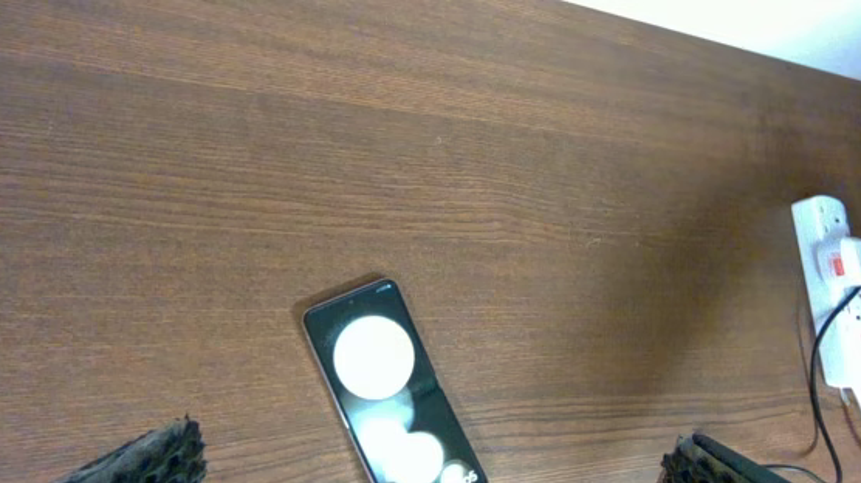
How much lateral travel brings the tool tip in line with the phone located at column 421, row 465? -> Left 0.015 metres
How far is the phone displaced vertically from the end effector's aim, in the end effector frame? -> Down 0.187 metres
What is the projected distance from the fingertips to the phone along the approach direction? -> Around 0.176 metres
